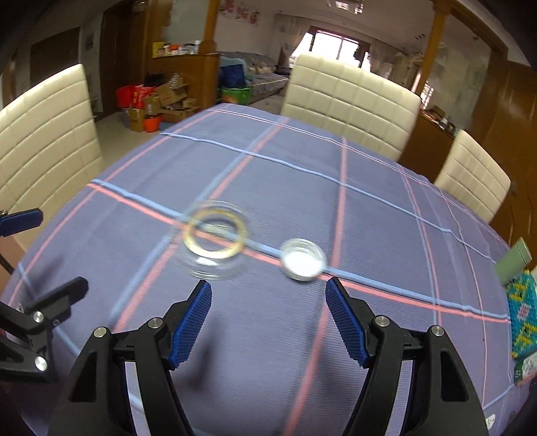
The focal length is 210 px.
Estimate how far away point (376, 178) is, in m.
0.34
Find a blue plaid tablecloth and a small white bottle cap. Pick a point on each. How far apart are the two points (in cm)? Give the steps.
Blue plaid tablecloth: at (369, 221), depth ≈ 24.8 cm
Small white bottle cap: at (303, 259), depth ≈ 18.2 cm
Offset in the image plane ≈ 10.8 cm
Depth offset = 24.8 - 18.2 = 6.6 cm
Total distance = sqrt(offset in the image plane^2 + depth offset^2) = sqrt(10.8^2 + 6.6^2) = 12.7 cm
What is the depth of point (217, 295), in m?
0.15
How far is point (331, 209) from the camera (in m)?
0.25
